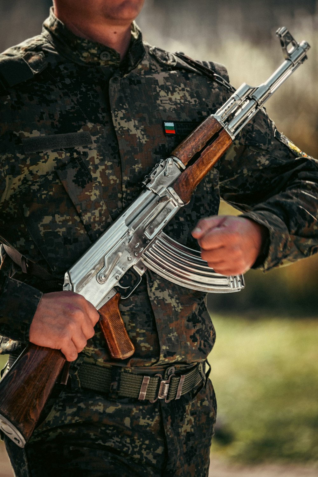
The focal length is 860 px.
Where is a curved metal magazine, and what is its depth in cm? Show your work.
Location: (187, 267)
Edge pixels: (147, 249), (238, 290)
Apparent size = sqrt((238 - 147)**2 + (290 - 249)**2) = 100 px
Physical size ~ 18.7 cm
Depth = focal length * physical size / apparent size = 860 * 18.7 / 100 = 160.8 cm
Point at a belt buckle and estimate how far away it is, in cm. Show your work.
Location: (163, 389)
Edge pixels: (160, 398), (170, 374)
Apparent size = sqrt((170 - 160)**2 + (398 - 374)**2) = 26 px
Physical size ~ 4.7 cm
Depth = focal length * physical size / apparent size = 860 * 4.7 / 26 = 155.5 cm
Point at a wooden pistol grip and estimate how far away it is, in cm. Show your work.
Location: (115, 329)
Edge pixels: (107, 301), (123, 358)
Apparent size = sqrt((123 - 107)**2 + (358 - 301)**2) = 59 px
Physical size ~ 10.3 cm
Depth = focal length * physical size / apparent size = 860 * 10.3 / 59 = 150.1 cm
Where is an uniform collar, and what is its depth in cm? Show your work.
Location: (90, 47)
Edge pixels: (42, 33), (142, 58)
Apparent size = sqrt((142 - 42)**2 + (58 - 33)**2) = 103 px
Physical size ~ 19.1 cm
Depth = focal length * physical size / apparent size = 860 * 19.1 / 103 = 159.5 cm
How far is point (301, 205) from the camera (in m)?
1.590
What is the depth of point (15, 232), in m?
1.527
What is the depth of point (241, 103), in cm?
164.9
